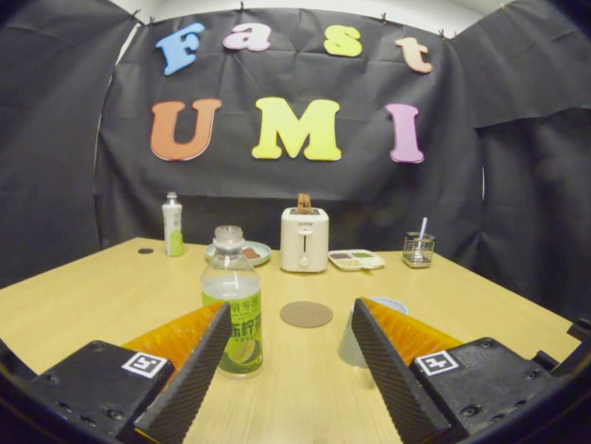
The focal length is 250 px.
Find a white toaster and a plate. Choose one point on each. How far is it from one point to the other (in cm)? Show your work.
White toaster: pixel (304, 239), depth ≈ 59.5 cm
Plate: pixel (254, 252), depth ≈ 73.4 cm
Gap in the image plane ≈ 16.3 cm
Depth gap = 73.4 − 59.5 = 13.9 cm
Distance = √(gap in the image plane² + depth gap²) = √(16.3² + 13.9²) = 21.4 cm
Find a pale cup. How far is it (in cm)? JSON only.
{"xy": [350, 349], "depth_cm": 25.2}
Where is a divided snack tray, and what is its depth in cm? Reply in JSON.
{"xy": [357, 259], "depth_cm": 68.3}
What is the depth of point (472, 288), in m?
0.446
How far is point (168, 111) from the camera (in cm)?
87.9
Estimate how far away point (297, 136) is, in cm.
91.6
